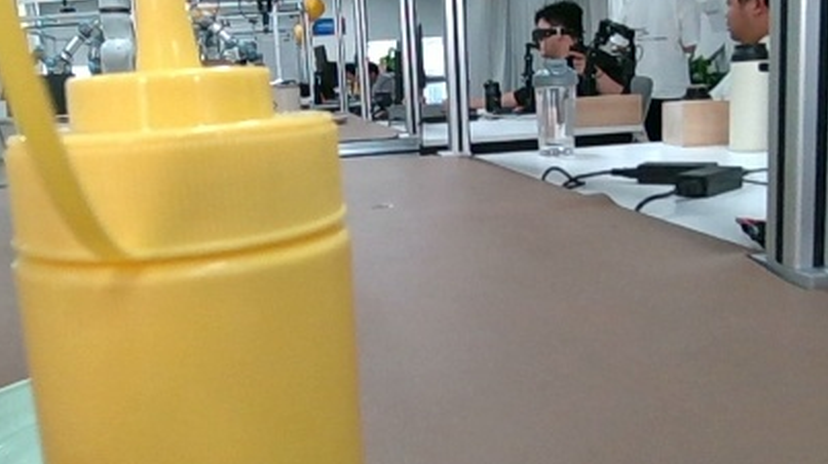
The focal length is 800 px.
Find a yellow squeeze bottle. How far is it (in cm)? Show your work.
Location: (200, 419)
Edge pixels: (24, 325), (350, 302)
Size in pixels = sqrt((350 - 24)^2 + (325 - 302)^2) = 327 px
Real size: about 5.7 cm
Distance = focal length * real size / size in pixels = 800 * 5.7 / 327 = 13.9 cm
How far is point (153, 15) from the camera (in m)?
0.135
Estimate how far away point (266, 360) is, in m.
0.130
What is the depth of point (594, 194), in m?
1.089
